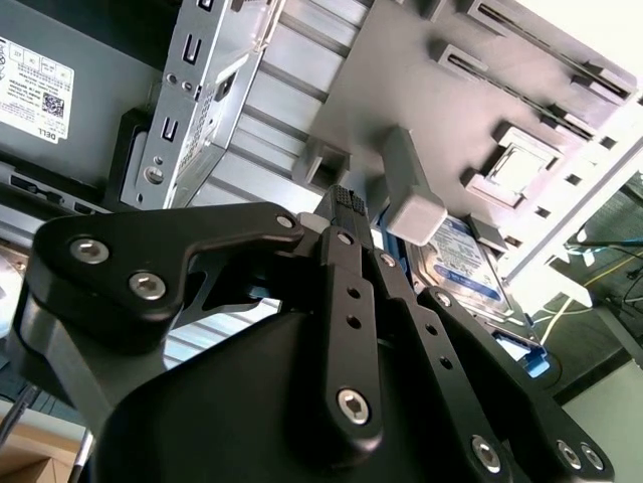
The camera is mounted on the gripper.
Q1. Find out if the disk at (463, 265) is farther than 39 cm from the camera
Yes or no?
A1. No

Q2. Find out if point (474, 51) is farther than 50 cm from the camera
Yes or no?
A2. No

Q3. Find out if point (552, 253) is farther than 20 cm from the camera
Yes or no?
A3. Yes

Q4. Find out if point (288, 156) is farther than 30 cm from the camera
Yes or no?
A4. Yes

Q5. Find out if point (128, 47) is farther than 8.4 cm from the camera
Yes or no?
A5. Yes

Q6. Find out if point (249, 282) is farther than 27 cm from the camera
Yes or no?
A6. No

